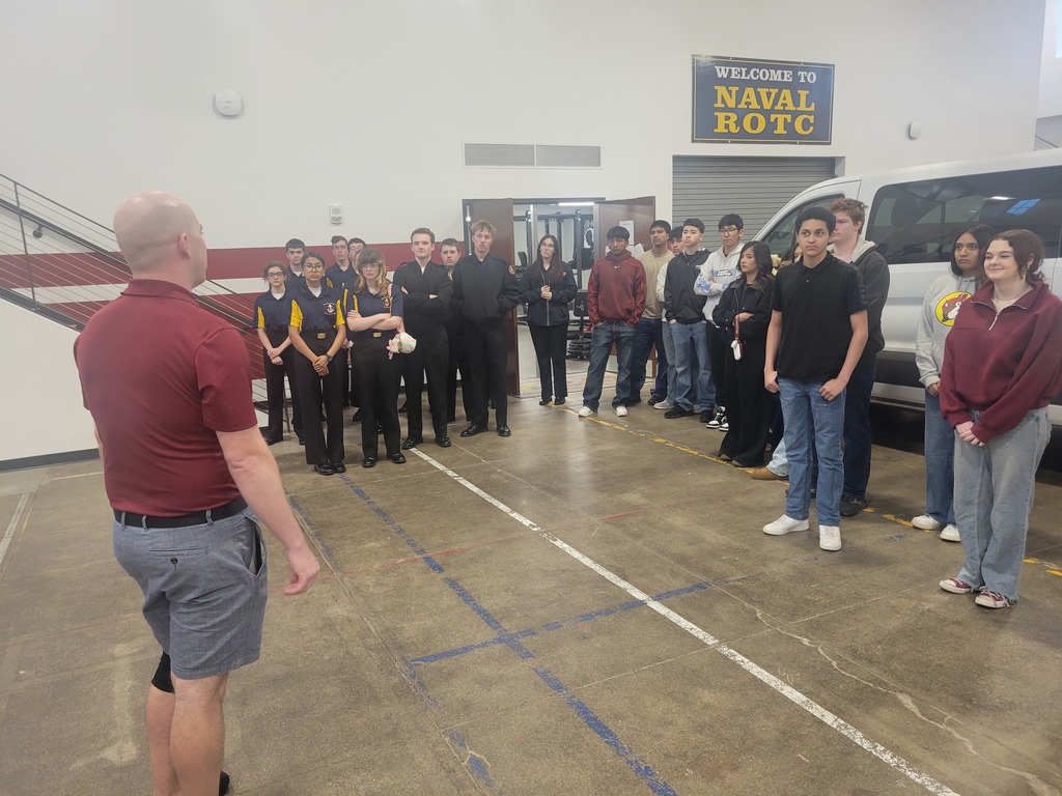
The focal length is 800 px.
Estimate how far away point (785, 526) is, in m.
4.406
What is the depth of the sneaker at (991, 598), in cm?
350.3
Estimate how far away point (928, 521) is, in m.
4.276
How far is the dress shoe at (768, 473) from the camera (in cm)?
532.2
